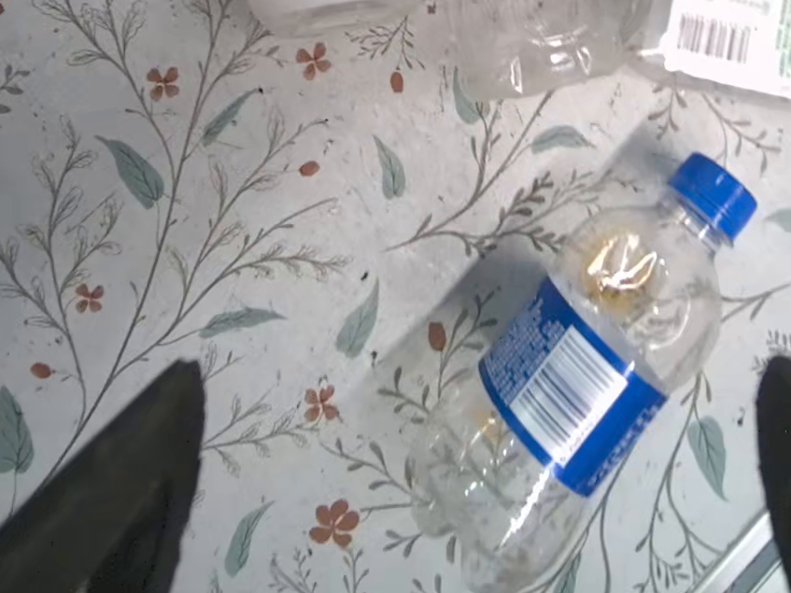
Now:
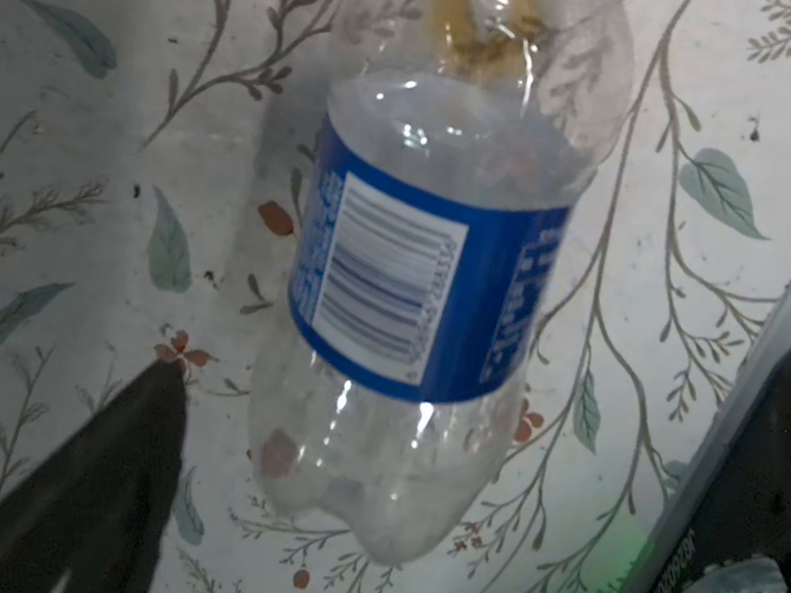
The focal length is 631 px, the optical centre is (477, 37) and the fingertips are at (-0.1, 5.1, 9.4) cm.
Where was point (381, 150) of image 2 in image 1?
[591, 320]
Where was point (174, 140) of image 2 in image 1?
[406, 255]
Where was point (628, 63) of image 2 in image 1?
[684, 337]
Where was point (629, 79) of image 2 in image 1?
[680, 347]
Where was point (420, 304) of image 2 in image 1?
[584, 416]
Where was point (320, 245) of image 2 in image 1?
[532, 359]
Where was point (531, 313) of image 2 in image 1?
[624, 457]
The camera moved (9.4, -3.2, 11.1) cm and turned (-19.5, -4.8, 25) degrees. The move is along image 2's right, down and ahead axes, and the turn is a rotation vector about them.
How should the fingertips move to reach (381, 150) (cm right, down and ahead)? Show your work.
In image 1: (591, 320)
Lens distortion: small
Corrected for the turn = (591, 320) rotated by (19.5, 4.8, -25) degrees = (695, 18)
Disparity in x = 695 - 381 = 314 px
Pixels from centre = 695 - 477 = 218 px
Depth = (focal length · move right - pixels from centre · move ahead) / disparity = (631 · 9.4 - 218 · 11.1) / 314 = (5931.4 - 2419.8) / 314 = 3511.6 / 314 = 11.2 cm
Right of the camera = (x - centre x) · depth / focal length = (381 - 477) · 11.2 / 631 = -1.7 cm
Down from the camera = (y - centre y) · depth / focal length = (150 - 37) · 11.2 / 631 = 2.0 cm
From the fingertips = (right, down, depth) - fingertips = (-1.7, 2.0, 11.2) - (-0.1, 5.1, 9.4) = (-1.6, -3.1, 1.8) cm
Would the fingertips close on that exact spot? no
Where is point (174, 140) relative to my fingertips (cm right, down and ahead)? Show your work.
In image 1: (406, 255)
Lens distortion: small
Corrected for the turn = (406, 255) rotated by (19.5, 4.8, -25) degrees = (509, 36)
Disparity in x = 509 - 174 = 335 px
Pixels from centre = 509 - 477 = 32 px
Depth = (focal length · move right - pixels from centre · move ahead) / disparity = (631 · 9.4 - 32 · 11.1) / 335 = (5931.4 - 355.2) / 335 = 5576.2 / 335 = 16.6 cm
Right of the camera ≈ -8.0 cm
Down from the camera ≈ 2.5 cm
From the fingertips = (right, down, depth) - fingertips = (-8.0, 2.5, 16.6) - (-0.1, 5.1, 9.4) = (-7.9, -2.6, 7.2) cm
Would the fingertips close on that exact spot? no
